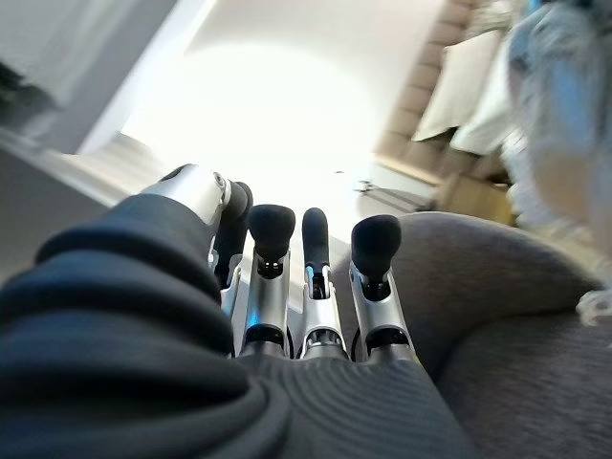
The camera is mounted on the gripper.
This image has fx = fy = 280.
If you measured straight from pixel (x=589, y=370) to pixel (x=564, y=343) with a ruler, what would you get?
5.3cm.
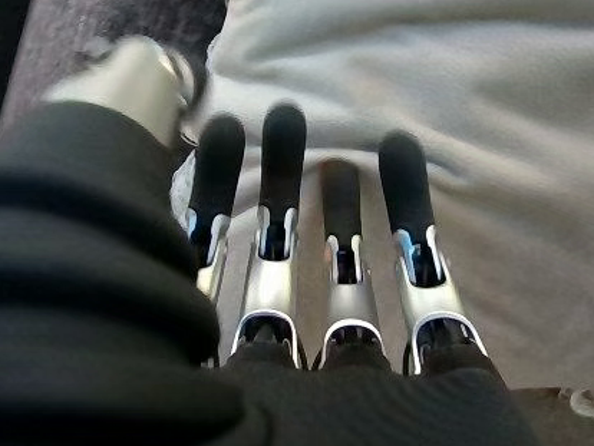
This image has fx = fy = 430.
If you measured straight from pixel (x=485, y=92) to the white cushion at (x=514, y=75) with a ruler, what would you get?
1.0cm.
